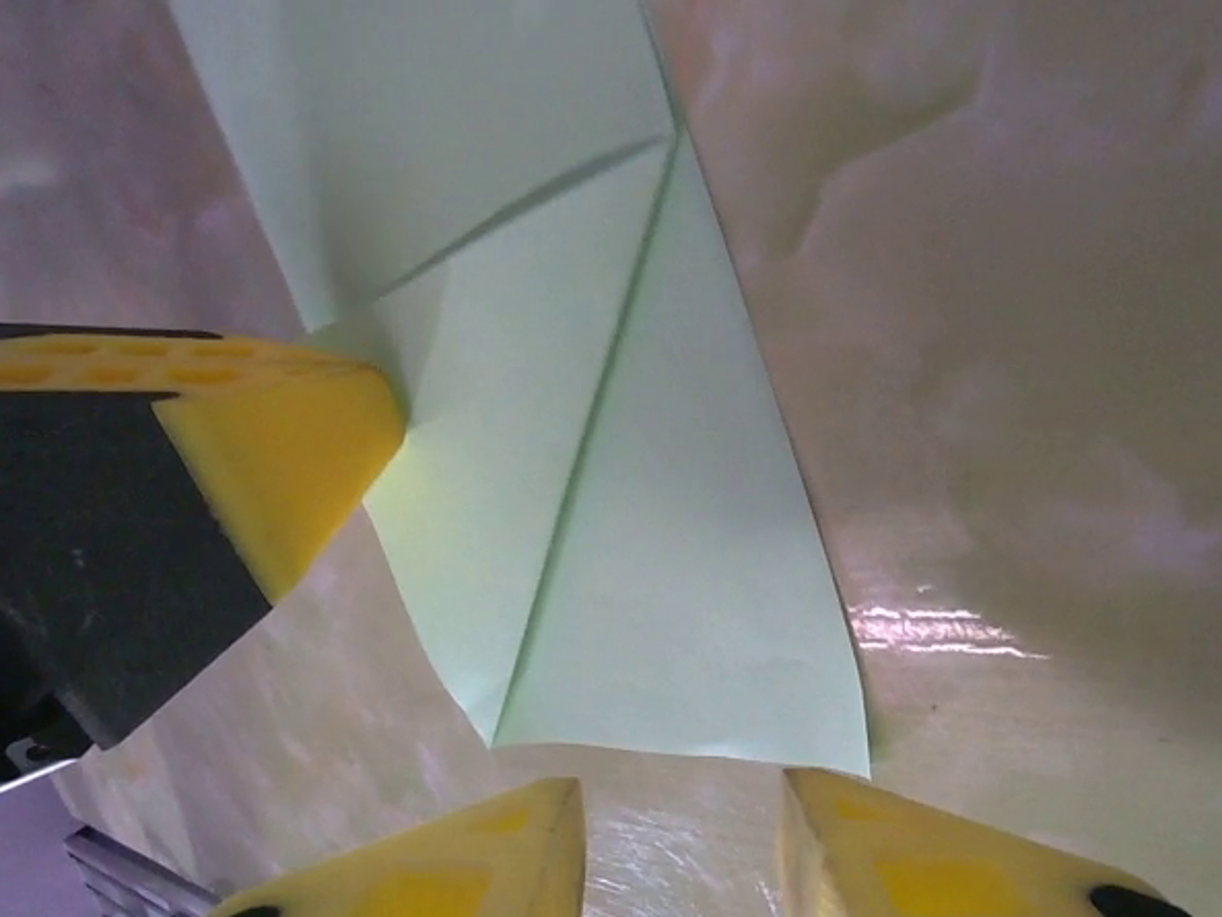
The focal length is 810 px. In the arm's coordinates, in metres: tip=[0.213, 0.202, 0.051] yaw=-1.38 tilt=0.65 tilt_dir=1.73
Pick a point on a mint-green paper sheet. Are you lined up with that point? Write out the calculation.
Mint-green paper sheet: at (474, 180)
Where the gripper would land if lowered straight down: (834, 650)
Gap right in the picture ≈ -0.066 m
Gap up in the picture ≈ 0.067 m
Picture right, in the arm's axes = (cos(yaw), sin(yaw)) = (cos(-1.38), sin(-1.38)) = (0.190, -0.982)
Picture up, in the arm's axes = (-sin(yaw), cos(yaw)) = (0.982, 0.190)
Move = gap right × picture right + gap up × picture up = -0.066 × (0.190, -0.982) + 0.067 × (0.982, 0.190) = (0.053, 0.078) m
New position = tip + move = (0.213, 0.202) + (0.053, 0.078) = (0.266, 0.280) m
Length of the move = √(0.053² + 0.078²) = 0.094 m
Lined up (within 0.02 m)? 0.094 ≥ 0.02, so no
